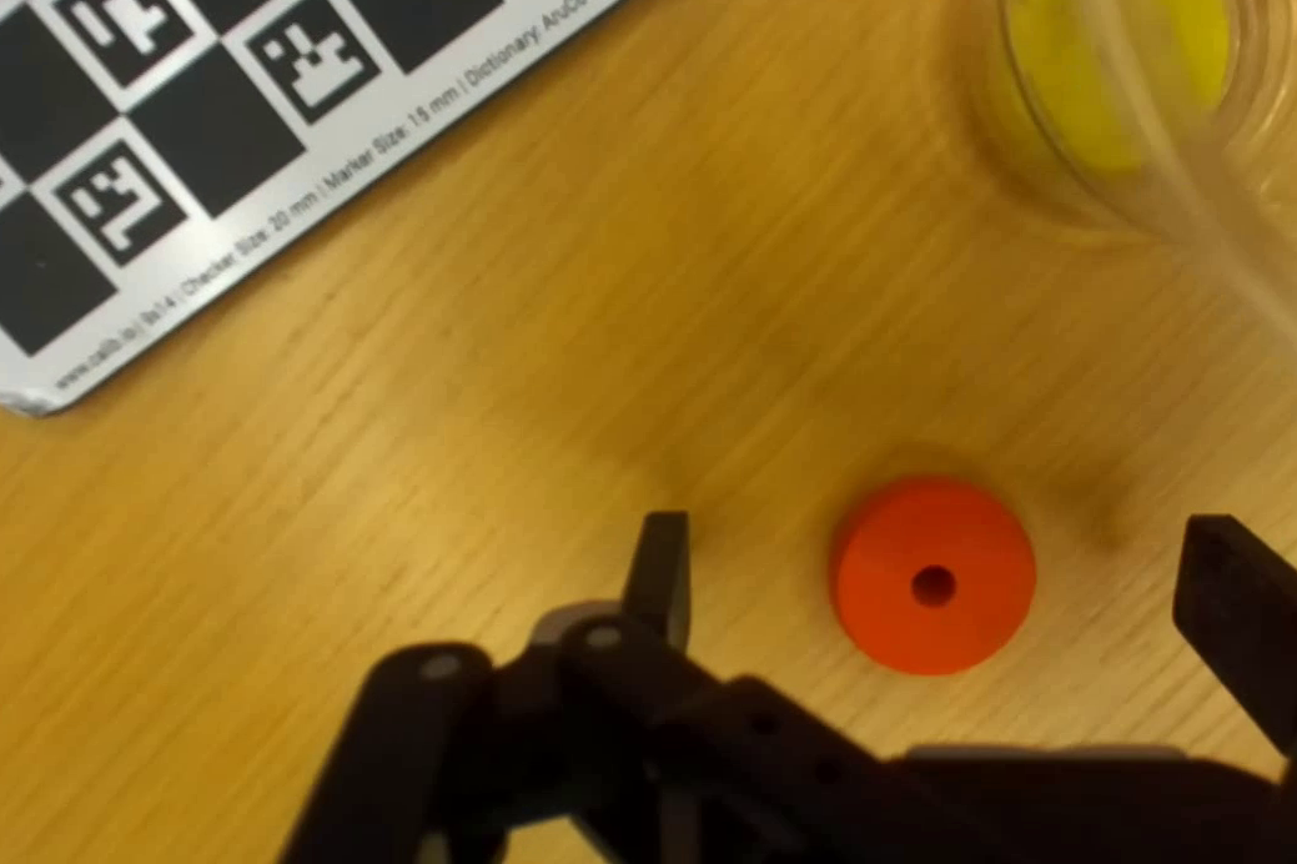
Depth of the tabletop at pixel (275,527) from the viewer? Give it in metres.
0.169 m
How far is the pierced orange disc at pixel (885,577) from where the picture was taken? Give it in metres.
0.163 m
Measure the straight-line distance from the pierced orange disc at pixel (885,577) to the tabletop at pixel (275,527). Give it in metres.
0.112 m
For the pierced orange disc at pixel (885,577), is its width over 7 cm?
No
